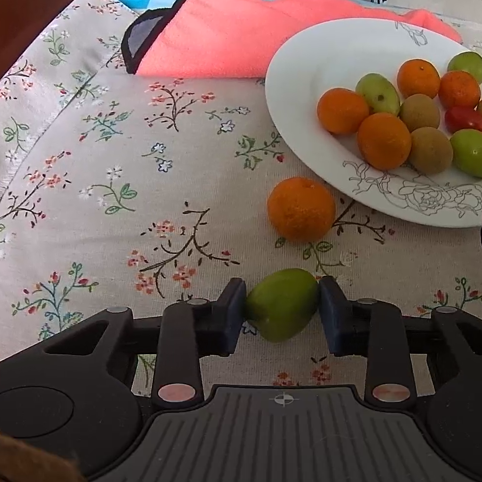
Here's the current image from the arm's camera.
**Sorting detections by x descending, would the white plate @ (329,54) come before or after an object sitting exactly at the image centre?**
before

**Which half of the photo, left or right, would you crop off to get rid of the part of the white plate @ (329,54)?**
right

